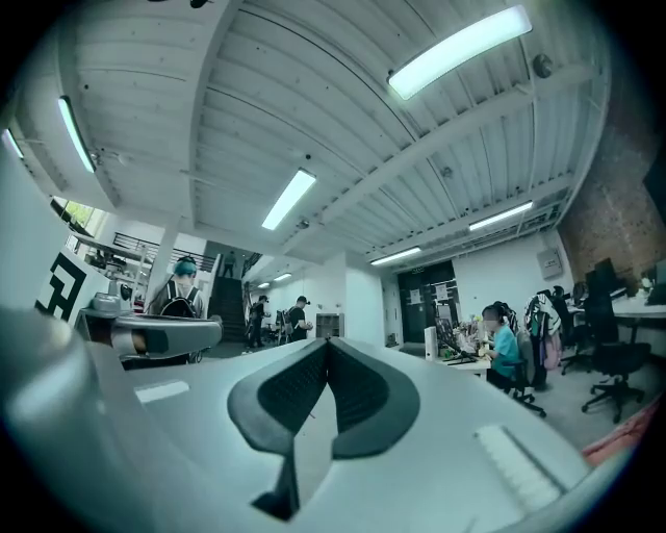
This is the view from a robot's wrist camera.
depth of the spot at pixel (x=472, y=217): 2.31 m.
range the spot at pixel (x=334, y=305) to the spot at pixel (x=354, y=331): 0.71 m.
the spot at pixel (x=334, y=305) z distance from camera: 3.47 m.
